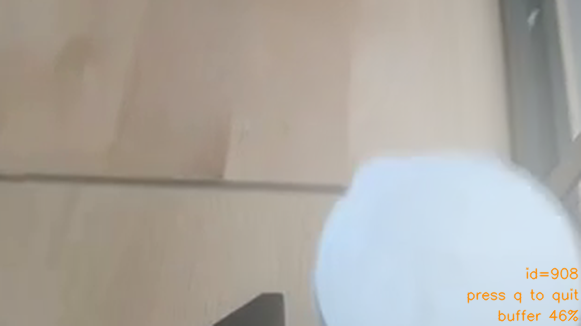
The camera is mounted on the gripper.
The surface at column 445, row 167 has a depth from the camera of 89 millimeters.
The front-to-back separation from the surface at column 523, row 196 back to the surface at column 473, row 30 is 177 millimeters.
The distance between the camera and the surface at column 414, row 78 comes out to 252 millimeters.
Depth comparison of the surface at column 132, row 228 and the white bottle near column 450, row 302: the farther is the surface at column 132, row 228.
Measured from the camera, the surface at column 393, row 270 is 81 millimeters away.
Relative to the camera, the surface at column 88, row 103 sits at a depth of 263 millimeters.
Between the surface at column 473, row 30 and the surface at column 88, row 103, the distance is 166 millimeters.
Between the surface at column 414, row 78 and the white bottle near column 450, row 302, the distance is 185 millimeters.
